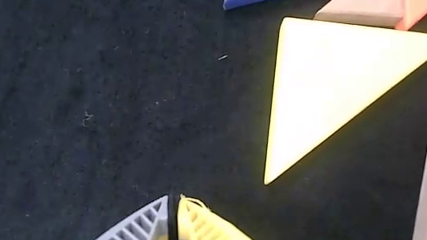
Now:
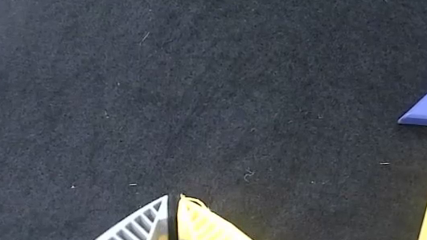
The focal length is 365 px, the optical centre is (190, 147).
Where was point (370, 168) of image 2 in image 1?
[211, 68]
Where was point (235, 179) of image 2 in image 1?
[80, 129]
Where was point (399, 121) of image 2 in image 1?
[224, 8]
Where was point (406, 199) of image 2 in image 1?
[253, 85]
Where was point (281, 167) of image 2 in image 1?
[123, 100]
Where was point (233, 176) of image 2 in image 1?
[78, 128]
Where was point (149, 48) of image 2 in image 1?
out of view
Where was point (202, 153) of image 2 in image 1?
[38, 116]
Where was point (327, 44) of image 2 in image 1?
out of view
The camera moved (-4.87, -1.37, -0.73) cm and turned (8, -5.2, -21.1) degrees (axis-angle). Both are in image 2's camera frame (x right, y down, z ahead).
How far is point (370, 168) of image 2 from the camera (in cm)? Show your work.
Match in image 1: (211, 68)
Lens distortion: small
With the camera's turn undone = (211, 68) rotated by (-8, 5.2, 21.1) degrees = (261, 137)
Shift in x = 261 - 370 = -109 px
Pixels from centre = 261 - 190 = 71 px
Depth = (focal length * move right - pixels from centre * move ahead) / shift = (365 * (-4.87) - 71 * (-0.73)) / (-109) = (-1777.55 - (-51.83)) / (-109) = -1725.72 / (-109) = 15.8 cm
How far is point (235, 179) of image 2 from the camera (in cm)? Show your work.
Match in image 1: (80, 129)
Lens distortion: small
With the camera's turn undone = (80, 129) rotated by (-8, 5.2, 21.1) degrees = (119, 147)
Shift in x = 119 - 235 = -116 px
Pixels from centre = 119 - 190 = -71 px
Depth = (focal length * move right - pixels from centre * move ahead) / shift = (365 * (-4.87) - (-71) * (-0.73)) / (-116) = (-1777.55 - 51.83) / (-116) = -1829.38 / (-116) = 15.8 cm
